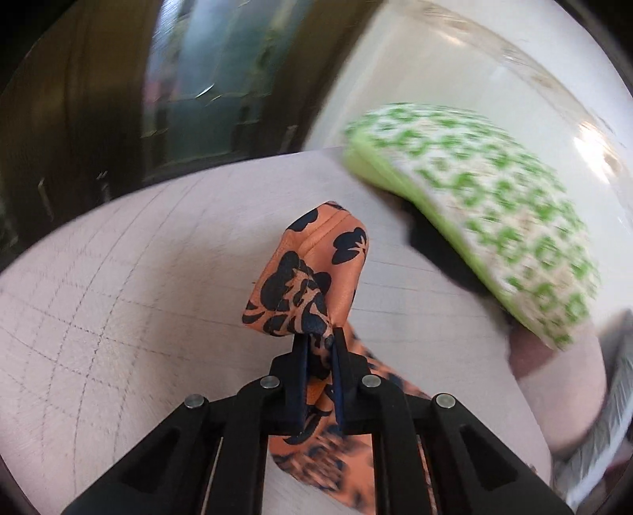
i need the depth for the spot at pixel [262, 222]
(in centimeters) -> I'd say 21.9 centimetres.
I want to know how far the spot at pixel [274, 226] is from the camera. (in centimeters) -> 22.2 centimetres or so.
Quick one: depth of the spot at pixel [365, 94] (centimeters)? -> The camera is 58.4 centimetres from the spot at pixel [365, 94].
